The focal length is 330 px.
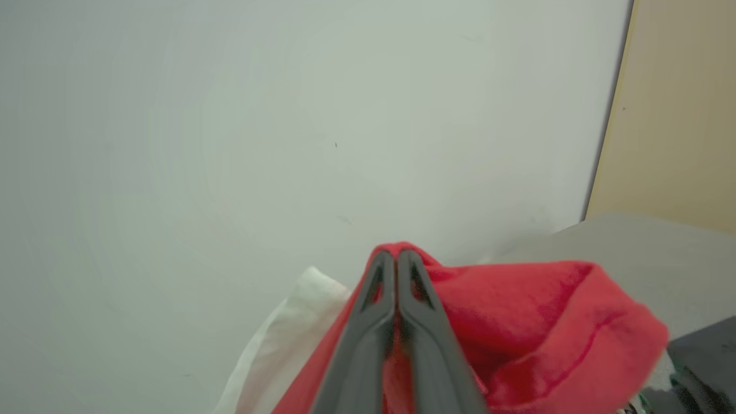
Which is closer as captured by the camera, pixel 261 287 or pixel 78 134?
pixel 78 134

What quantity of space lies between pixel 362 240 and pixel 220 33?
0.47 meters

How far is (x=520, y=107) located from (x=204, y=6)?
90.4cm

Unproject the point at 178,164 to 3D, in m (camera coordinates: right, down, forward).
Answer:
(-0.293, -0.065, 0.528)

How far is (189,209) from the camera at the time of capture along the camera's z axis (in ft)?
1.79

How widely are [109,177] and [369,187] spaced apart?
0.46 metres

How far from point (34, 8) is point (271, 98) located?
30.7 centimetres

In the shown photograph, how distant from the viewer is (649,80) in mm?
970

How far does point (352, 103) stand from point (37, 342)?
0.64 m

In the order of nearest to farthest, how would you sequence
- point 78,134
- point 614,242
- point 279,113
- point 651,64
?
point 78,134 < point 279,113 < point 614,242 < point 651,64

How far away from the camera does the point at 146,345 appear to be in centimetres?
53.8

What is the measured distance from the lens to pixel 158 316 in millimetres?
543

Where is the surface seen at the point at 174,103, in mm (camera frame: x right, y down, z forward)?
(-287, -153, 513)

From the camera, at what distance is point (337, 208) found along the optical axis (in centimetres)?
71.6

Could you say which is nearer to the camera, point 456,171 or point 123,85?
point 123,85

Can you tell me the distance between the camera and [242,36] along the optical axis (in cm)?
55.3

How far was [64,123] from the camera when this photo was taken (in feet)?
1.45

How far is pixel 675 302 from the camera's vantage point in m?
0.52

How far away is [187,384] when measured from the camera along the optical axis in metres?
0.59

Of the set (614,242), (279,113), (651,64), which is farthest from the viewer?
(651,64)

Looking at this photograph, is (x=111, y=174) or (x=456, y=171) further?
(x=456, y=171)

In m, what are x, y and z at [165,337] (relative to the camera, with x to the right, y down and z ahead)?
(-0.345, 0.222, 0.554)

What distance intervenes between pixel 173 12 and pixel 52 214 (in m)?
0.33
